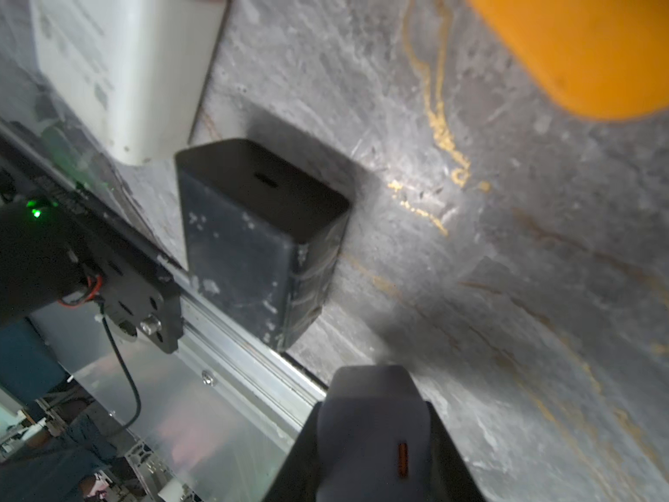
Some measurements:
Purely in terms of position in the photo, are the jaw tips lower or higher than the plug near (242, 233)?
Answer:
lower
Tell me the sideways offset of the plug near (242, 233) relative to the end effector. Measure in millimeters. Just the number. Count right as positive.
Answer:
-38
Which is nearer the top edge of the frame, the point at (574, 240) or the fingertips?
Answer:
the point at (574, 240)
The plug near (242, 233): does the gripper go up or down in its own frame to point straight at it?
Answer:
up
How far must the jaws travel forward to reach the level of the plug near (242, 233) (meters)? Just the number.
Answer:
0.011
